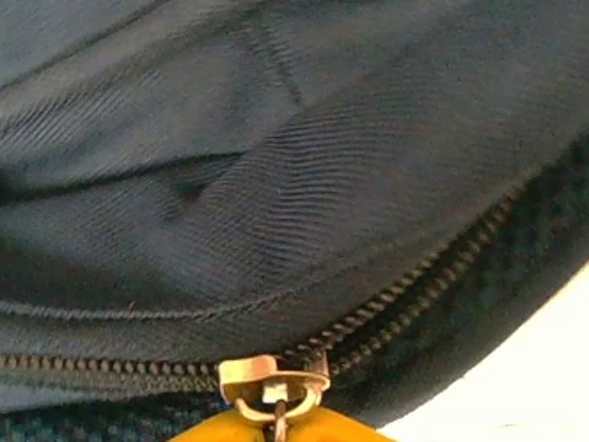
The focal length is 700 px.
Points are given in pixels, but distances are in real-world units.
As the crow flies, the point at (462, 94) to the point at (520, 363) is 7 centimeters.
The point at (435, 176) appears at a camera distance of 12 centimeters.
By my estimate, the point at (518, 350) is 17 centimeters from the camera.
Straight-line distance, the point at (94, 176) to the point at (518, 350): 10 centimeters.
